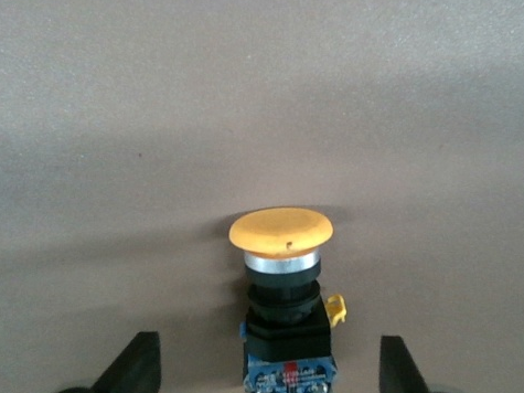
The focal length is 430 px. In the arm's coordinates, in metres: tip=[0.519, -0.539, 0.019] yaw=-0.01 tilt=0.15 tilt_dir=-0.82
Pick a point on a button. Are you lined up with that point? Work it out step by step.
Button: at (282, 297)
Spot straight below the gripper: (270, 364)
Gap right in the image ≈ 0.006 m
Gap up in the image ≈ 0.027 m
Image right, in the arm's axes = (cos(yaw), sin(yaw)) = (cos(-0.01), sin(-0.01)) = (1.000, -0.010)
Image up, in the arm's axes = (-sin(yaw), cos(yaw)) = (0.010, 1.000)
Move = gap right × image right + gap up × image up = 0.006 × (1.000, -0.010) + 0.027 × (0.010, 1.000) = (0.006, 0.027) m
Target = tip + move = (0.519, -0.539) + (0.006, 0.027) = (0.525, -0.512) m
Distance to move = √(0.006² + 0.027²) = 0.028 m
Lined up (within 0.02 m)? 0.028 ≥ 0.02, so no
